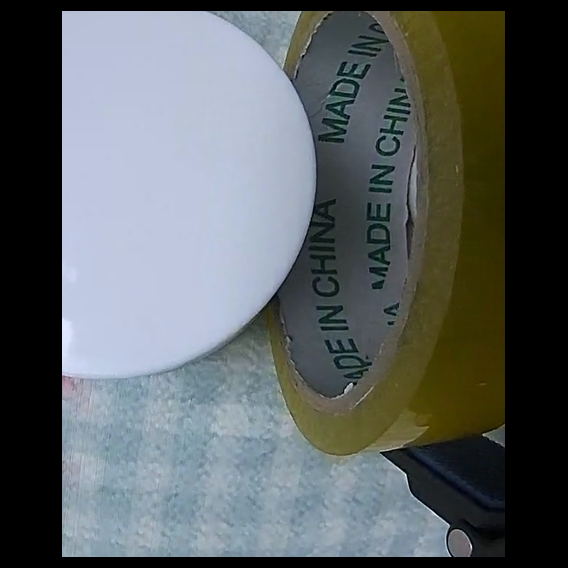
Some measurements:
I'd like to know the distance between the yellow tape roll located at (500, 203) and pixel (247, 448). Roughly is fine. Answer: ~10 centimeters.
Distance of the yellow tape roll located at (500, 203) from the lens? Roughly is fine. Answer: ~6 centimeters.
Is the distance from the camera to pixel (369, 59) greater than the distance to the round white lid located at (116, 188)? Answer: Yes.
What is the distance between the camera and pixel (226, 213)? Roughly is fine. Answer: ~8 centimeters.
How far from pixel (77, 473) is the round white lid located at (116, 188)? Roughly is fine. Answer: ~8 centimeters.
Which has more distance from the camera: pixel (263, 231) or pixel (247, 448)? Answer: Pixel (247, 448).
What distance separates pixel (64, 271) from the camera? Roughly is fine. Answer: ~7 centimeters.
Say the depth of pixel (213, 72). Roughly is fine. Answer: ~8 centimeters.
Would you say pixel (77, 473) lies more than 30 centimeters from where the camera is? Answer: No.
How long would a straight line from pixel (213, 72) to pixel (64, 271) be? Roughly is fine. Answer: ~4 centimeters.
